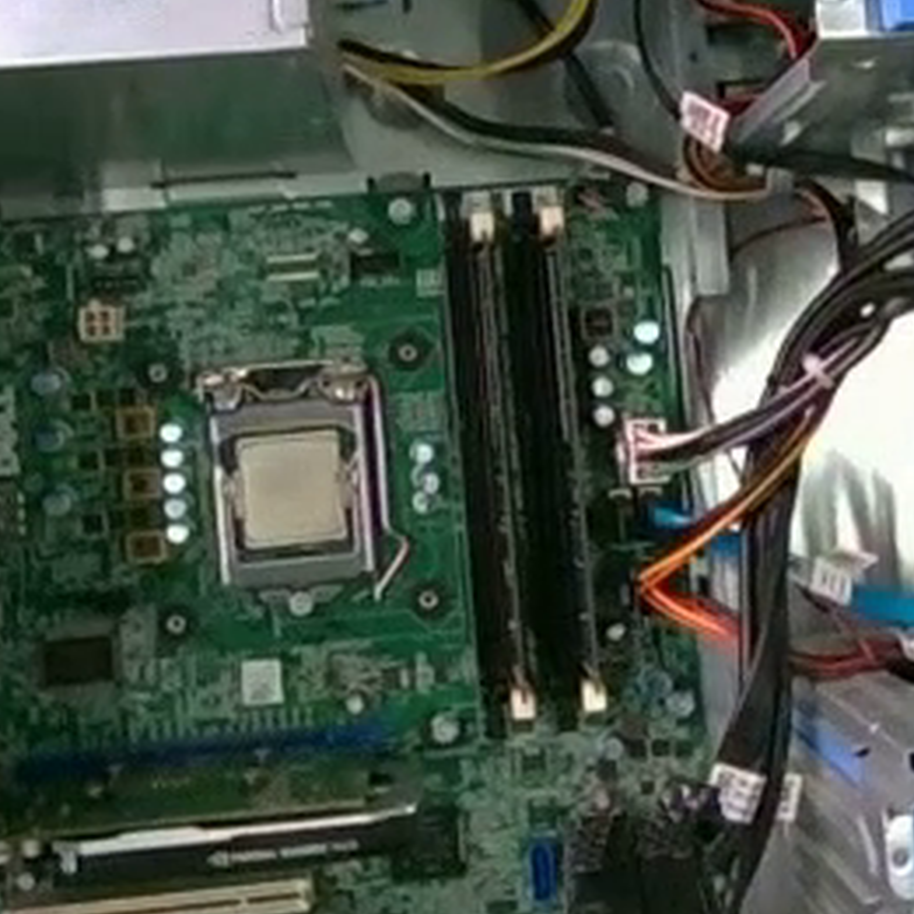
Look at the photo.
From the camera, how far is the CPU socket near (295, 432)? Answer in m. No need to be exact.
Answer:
Approximately 0.41 m.
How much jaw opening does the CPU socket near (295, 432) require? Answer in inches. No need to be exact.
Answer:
2 in or so.
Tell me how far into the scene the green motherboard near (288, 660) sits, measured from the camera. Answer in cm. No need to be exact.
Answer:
Looks like 41 cm.
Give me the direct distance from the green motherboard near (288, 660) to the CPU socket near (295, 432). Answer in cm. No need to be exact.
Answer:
Close to 7 cm.
